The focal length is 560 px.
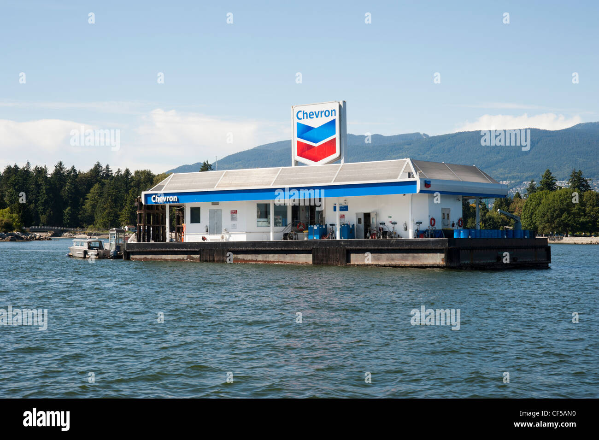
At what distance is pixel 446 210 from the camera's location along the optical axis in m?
39.7

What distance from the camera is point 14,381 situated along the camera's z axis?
12.1 meters

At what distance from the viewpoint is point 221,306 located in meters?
22.1

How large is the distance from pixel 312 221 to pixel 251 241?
5.45 metres

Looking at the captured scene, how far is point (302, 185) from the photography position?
40500mm

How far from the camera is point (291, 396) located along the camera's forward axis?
1095cm

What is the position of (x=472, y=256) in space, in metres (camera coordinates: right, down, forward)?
(10.82, 2.28, 35.34)

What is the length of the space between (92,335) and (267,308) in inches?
262

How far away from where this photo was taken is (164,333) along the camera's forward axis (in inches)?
673

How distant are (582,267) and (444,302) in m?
28.5

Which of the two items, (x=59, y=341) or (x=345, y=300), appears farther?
(x=345, y=300)

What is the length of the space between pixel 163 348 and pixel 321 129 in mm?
31343

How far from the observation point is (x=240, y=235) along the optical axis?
145 feet

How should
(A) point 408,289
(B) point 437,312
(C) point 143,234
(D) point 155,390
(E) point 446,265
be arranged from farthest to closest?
1. (C) point 143,234
2. (E) point 446,265
3. (A) point 408,289
4. (B) point 437,312
5. (D) point 155,390

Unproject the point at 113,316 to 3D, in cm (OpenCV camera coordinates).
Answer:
(-673, 349, 2045)

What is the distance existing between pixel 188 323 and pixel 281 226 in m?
25.8

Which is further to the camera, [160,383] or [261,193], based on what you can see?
[261,193]

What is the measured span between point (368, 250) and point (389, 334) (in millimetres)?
20242

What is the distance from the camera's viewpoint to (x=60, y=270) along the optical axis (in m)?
41.7

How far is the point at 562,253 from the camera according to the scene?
75562 millimetres

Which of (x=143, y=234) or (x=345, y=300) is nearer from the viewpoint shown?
(x=345, y=300)

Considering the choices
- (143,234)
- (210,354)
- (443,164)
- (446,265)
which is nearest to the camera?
(210,354)

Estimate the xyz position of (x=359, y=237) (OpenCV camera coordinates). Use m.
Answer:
(4.36, 1.30, 41.00)
